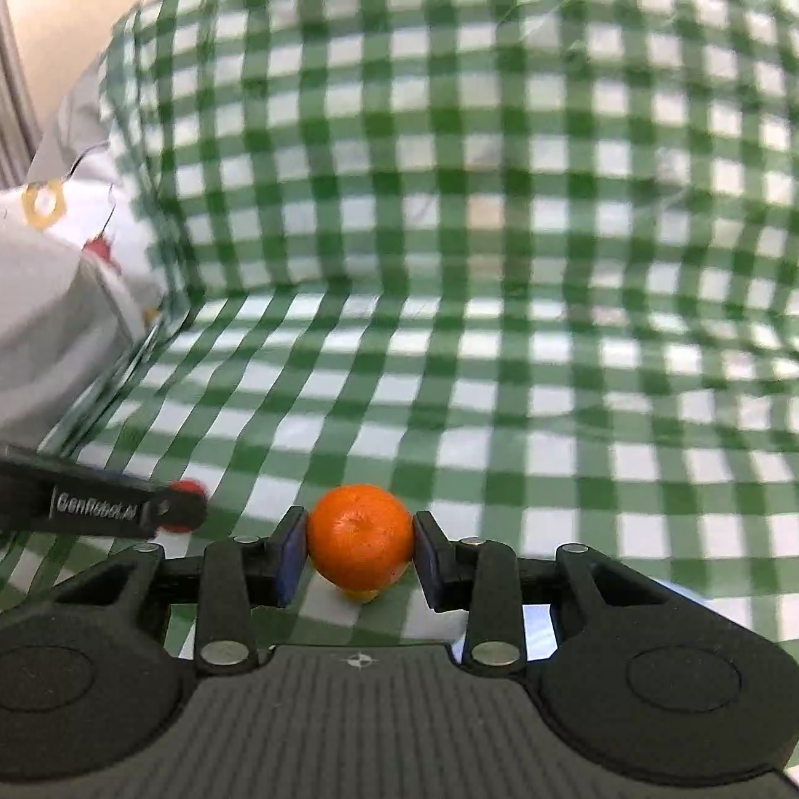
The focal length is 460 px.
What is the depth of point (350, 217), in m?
0.418
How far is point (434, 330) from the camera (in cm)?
40.4
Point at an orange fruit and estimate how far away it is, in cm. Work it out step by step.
Position in the image: (359, 531)
Edge pixels: (317, 503), (402, 572)
Size in pixels = √((402 − 317)² + (572 − 503)²) = 109 px
True size ≈ 3.2 cm
Distance from the camera = focal length × true size / size in pixels = 460 × 3.2 / 109 = 13.5 cm
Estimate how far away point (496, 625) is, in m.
0.064
